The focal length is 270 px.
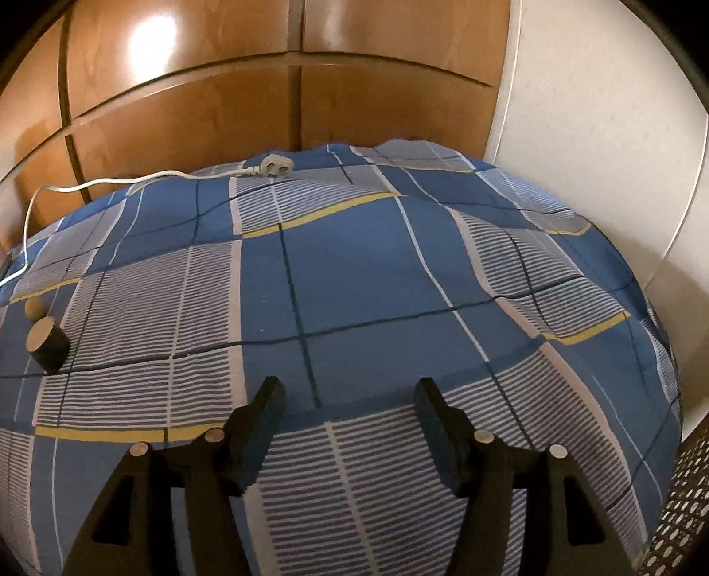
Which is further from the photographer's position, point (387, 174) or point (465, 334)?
point (387, 174)

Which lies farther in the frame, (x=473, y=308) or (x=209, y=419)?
(x=473, y=308)

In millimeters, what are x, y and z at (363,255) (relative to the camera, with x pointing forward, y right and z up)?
(195, 11, 39)

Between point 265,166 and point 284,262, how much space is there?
6.32 inches

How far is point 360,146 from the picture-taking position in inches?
15.84

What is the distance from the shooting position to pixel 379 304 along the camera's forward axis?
0.166 m

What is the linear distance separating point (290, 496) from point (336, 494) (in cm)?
1.9

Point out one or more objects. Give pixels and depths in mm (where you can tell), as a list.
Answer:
- dark-skinned cut cylinder [46, 343]
- bench [354, 275]: 183 mm
- white cord [89, 184]

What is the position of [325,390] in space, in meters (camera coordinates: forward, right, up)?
(0.126, -0.011, -0.039)

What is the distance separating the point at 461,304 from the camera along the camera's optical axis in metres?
0.171

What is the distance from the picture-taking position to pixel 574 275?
166 millimetres

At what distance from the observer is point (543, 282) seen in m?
0.173

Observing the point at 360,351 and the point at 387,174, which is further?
the point at 387,174

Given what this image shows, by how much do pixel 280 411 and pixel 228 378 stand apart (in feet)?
0.121

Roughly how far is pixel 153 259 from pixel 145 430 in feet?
0.490

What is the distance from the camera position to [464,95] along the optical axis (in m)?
0.356

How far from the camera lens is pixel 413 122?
386mm

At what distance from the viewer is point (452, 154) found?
1.253ft
